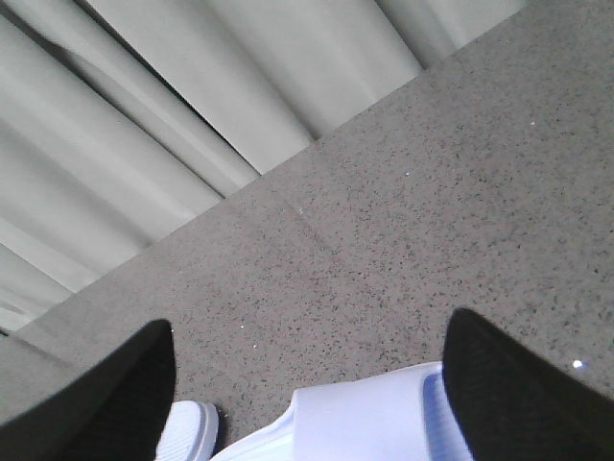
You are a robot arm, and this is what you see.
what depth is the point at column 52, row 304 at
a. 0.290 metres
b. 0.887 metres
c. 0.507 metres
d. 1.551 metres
b
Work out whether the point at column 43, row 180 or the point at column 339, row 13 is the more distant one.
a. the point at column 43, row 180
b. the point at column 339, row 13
a
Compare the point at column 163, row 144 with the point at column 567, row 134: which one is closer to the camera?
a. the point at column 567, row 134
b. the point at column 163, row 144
a
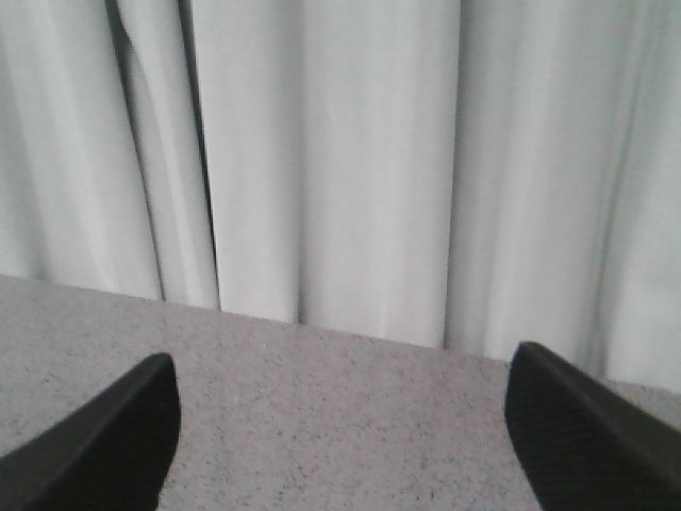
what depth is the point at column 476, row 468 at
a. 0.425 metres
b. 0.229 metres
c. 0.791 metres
a
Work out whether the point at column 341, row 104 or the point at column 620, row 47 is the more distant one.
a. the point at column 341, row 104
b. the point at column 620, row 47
a
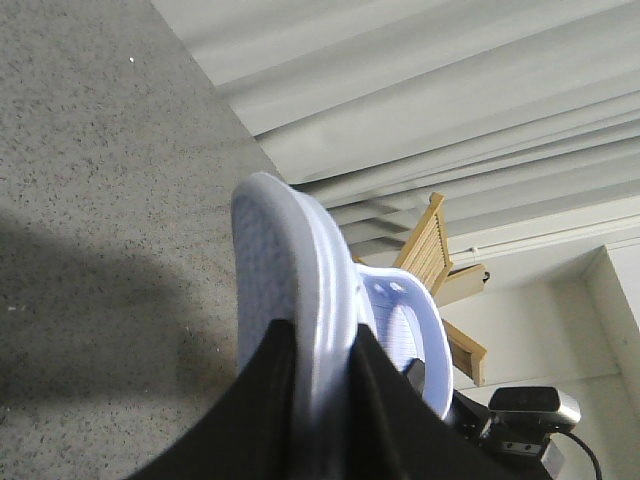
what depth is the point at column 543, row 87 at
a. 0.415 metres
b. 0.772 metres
b
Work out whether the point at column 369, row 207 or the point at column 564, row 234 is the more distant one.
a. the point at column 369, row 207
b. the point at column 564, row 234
b
